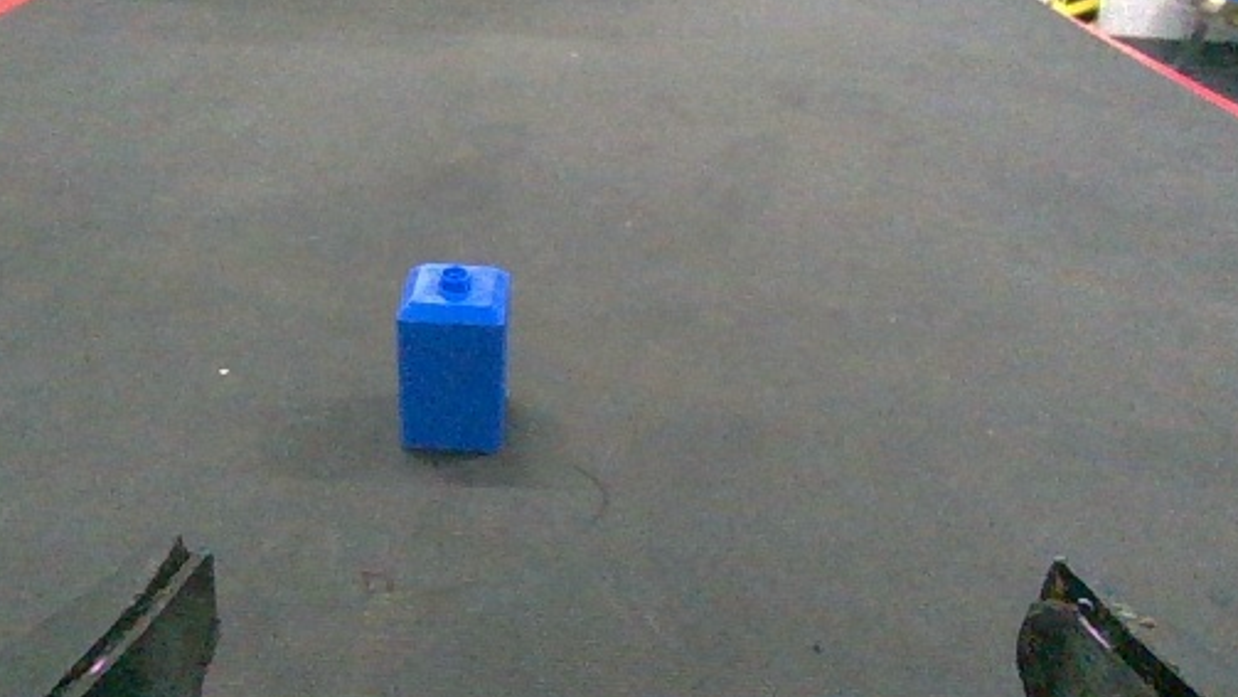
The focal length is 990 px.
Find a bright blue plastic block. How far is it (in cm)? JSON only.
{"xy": [456, 301], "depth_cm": 41.0}
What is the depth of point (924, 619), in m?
0.366
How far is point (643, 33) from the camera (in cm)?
109.5
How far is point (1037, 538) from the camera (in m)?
0.408
